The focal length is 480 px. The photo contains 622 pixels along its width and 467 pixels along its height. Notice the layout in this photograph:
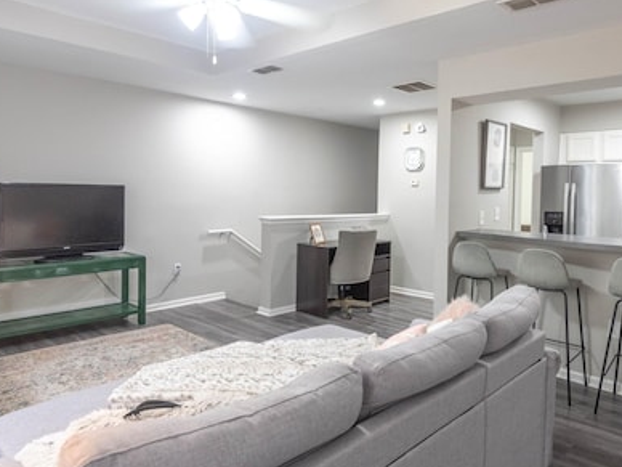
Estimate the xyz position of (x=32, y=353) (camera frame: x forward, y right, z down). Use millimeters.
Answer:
(4076, -2145, 925)

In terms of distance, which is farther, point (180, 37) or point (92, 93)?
point (92, 93)

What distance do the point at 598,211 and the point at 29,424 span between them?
16.2 ft

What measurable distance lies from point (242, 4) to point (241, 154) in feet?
10.4

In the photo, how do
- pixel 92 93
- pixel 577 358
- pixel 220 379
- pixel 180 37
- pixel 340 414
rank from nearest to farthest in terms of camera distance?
1. pixel 340 414
2. pixel 220 379
3. pixel 577 358
4. pixel 180 37
5. pixel 92 93

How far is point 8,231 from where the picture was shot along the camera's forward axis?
14.2 ft

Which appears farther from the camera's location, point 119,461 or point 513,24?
point 513,24

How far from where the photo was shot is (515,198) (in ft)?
18.3

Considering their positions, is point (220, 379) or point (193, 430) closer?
point (193, 430)

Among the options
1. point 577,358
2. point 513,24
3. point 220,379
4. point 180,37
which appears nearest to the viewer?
point 220,379

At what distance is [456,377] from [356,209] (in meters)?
6.09

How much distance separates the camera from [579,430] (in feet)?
8.87

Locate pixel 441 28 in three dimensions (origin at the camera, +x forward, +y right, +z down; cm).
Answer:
(292, 83, -131)

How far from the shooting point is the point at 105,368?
3.76 m

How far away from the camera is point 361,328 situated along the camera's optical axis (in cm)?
476

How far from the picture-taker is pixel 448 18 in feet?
9.05

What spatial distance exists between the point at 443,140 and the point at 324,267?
1.99 metres

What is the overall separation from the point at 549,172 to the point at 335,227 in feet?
8.24

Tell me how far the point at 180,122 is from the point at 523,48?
12.6 ft

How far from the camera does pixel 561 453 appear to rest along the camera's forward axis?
8.15ft

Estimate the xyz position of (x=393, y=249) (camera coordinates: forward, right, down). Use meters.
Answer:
(6.34, 1.11, 0.21)

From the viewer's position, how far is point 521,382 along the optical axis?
2007 millimetres

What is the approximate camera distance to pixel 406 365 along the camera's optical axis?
1.50 meters
